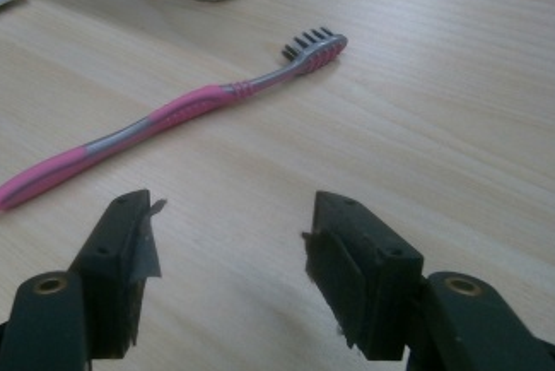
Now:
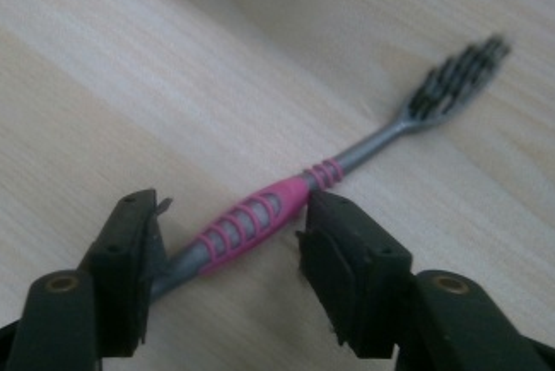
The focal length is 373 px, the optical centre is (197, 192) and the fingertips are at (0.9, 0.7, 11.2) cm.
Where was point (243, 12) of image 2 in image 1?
[179, 33]
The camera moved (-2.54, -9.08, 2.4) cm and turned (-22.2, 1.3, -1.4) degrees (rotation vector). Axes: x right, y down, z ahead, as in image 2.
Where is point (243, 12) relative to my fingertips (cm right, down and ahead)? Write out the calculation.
Same point in image 1: (179, 33)
Lens distortion: small
Without the rotation = (179, 33) rotated by (22.2, -1.3, 1.4) degrees = (171, -186)
Parallax in y = -186 − 12 = -198 px
Pixels from centre = -186 − 192 = -378 px
Depth = (focal length × move down − pixels from centre × move ahead) ÷ parallax = (373 × (-9.08) − (-378) × 2.4) ÷ (-198) = (-3386.84 − (-907.2)) ÷ (-198) = -2479.64 ÷ (-198) = 12.5 cm
Right of the camera = (x − centre x) × depth ÷ focal length = (243 − 197) × 12.5 ÷ 373 = 1.5 cm
Down from the camera = (y − centre y) × depth ÷ focal length = (12 − 192) × 12.5 ÷ 373 = -6.0 cm
Offset = (right, down, depth) − fingertips = (1.5, -6.0, 12.5) − (0.9, 0.7, 11.2) = (0.6, -6.7, 1.3) cm
Between the fingers? no
